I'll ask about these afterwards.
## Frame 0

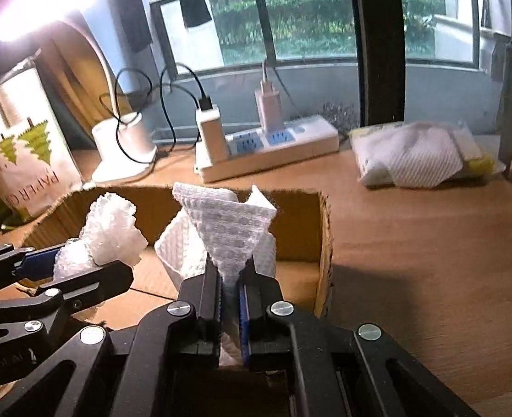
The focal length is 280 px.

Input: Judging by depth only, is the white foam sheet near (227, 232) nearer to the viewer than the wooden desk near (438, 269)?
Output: yes
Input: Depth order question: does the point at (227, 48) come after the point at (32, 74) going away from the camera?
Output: yes
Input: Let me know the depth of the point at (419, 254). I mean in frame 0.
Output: 21.7 centimetres.
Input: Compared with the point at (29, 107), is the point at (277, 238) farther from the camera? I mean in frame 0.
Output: no
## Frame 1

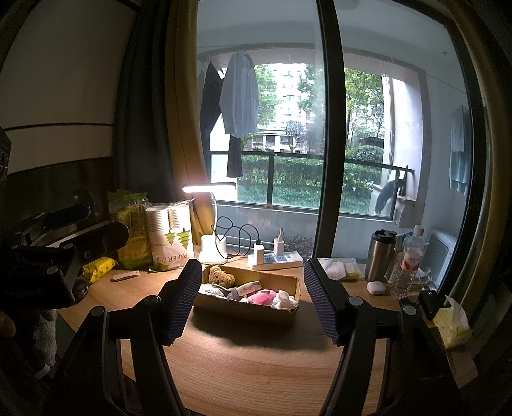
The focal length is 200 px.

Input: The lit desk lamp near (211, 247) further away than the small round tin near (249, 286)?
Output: yes
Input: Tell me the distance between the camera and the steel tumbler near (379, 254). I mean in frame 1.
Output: It's roughly 52.4 centimetres from the lens.
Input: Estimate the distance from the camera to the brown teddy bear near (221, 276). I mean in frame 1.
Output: The brown teddy bear near (221, 276) sits about 51.7 centimetres away.
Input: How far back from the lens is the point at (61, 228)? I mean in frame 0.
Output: That's 24.8 centimetres.
